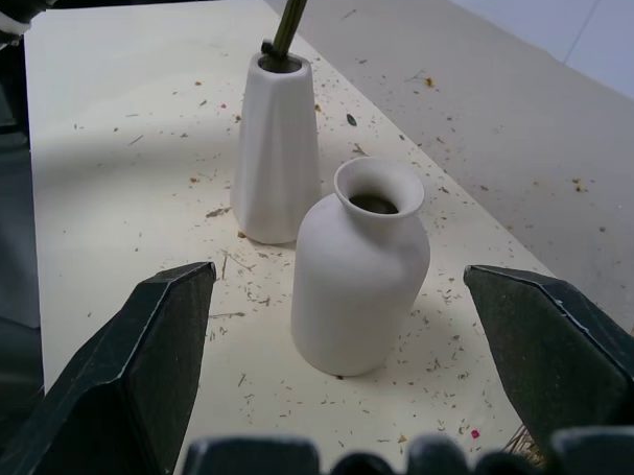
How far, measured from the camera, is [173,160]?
413mm

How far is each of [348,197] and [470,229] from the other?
0.722ft

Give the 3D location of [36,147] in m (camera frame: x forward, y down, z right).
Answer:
(0.405, -0.090, -0.282)

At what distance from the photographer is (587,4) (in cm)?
62.4

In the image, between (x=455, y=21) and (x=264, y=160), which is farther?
(x=455, y=21)

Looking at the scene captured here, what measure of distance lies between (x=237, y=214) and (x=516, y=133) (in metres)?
0.383

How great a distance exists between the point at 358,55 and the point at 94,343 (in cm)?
65.4

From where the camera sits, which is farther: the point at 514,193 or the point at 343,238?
the point at 514,193

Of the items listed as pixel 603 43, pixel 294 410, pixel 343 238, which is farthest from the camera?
pixel 603 43

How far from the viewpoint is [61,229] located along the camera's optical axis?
33.6cm

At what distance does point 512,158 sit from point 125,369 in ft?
1.673

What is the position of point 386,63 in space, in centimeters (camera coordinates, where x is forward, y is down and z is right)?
(62.9, -26.7, 10.7)

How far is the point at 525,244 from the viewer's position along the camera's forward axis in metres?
0.387

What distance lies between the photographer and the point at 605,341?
6.4 cm

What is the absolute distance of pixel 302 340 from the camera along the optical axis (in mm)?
274

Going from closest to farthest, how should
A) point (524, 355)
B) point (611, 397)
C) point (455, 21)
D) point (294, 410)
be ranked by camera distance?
point (611, 397), point (524, 355), point (294, 410), point (455, 21)

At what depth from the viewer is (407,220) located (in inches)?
7.84

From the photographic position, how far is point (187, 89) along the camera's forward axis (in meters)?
0.514

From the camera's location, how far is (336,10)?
76.5 centimetres

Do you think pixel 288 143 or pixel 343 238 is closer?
pixel 343 238

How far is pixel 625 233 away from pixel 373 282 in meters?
0.348

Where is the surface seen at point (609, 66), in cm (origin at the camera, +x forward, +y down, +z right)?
(62.0, -25.7, 43.8)

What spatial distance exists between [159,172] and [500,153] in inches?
15.08
